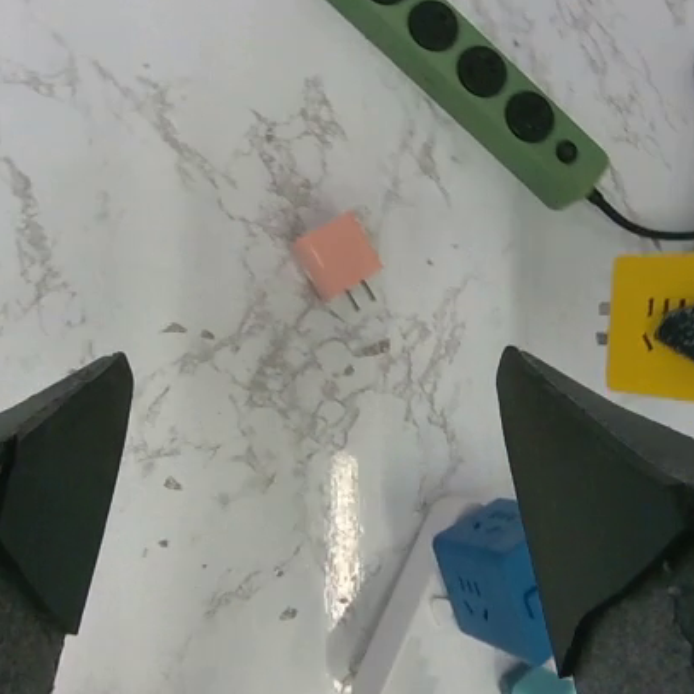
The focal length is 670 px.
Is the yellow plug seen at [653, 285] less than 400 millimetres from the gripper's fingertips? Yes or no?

yes

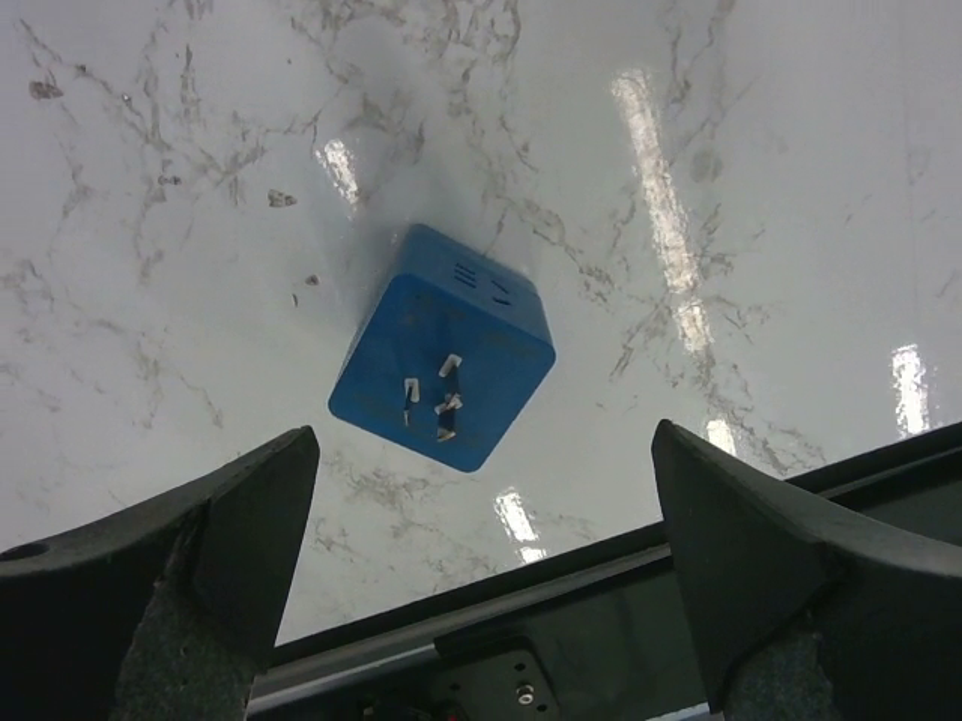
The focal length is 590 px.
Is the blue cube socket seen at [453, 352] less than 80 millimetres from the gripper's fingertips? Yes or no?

yes

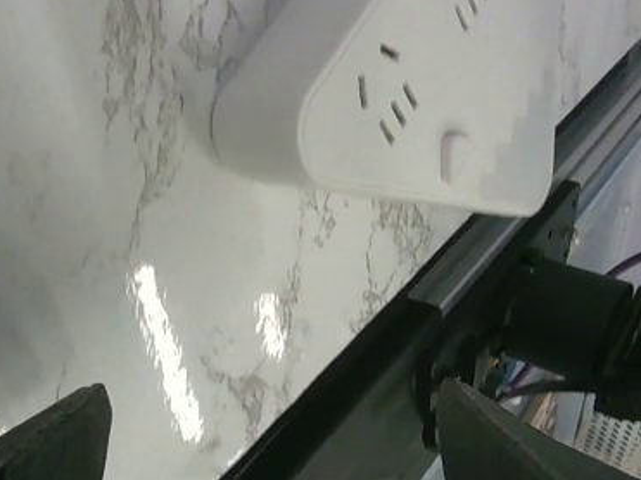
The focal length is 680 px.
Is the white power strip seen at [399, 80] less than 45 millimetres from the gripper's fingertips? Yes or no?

no

